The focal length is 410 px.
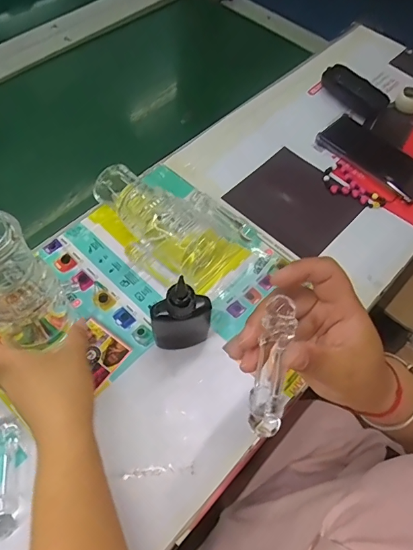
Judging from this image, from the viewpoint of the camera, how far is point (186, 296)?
0.347 m

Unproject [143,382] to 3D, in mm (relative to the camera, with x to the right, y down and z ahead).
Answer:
(-65, 110, 426)

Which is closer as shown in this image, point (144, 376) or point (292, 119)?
point (144, 376)

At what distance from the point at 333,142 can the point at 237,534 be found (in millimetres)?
518

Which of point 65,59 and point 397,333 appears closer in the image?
point 397,333

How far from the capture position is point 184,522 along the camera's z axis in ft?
1.205

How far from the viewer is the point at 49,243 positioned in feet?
1.644

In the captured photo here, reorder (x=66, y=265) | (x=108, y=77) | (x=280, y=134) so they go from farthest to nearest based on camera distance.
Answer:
1. (x=108, y=77)
2. (x=280, y=134)
3. (x=66, y=265)

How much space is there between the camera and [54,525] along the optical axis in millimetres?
279

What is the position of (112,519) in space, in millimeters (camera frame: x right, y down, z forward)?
(-69, 180, 305)

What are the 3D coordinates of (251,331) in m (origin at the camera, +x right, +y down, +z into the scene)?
(0.029, 0.037, 0.270)

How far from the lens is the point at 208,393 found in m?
0.423

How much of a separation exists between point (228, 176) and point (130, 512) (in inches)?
16.94

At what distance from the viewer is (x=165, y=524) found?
0.365 meters

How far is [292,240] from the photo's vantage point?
1.733 ft

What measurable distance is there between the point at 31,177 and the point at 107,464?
632 mm

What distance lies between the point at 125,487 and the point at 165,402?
8.3 cm

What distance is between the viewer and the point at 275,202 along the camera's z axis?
0.559 metres

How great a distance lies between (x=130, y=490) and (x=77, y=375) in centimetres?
12.3

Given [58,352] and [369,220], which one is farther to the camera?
[369,220]

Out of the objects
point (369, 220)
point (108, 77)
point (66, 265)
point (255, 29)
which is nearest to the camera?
point (66, 265)

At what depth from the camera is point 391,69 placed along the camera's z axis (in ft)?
2.335

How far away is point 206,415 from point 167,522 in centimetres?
9.8
